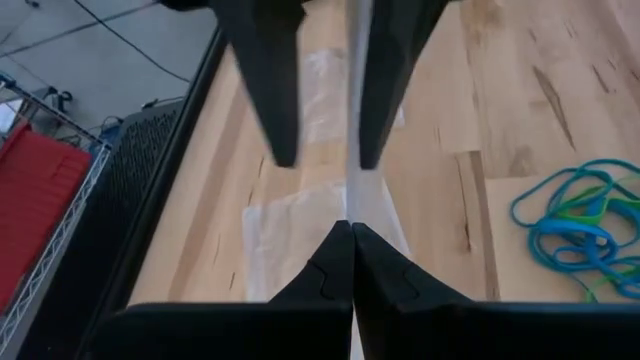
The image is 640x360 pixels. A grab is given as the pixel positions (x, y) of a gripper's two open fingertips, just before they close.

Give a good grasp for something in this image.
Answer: [[521, 217], [636, 248]]

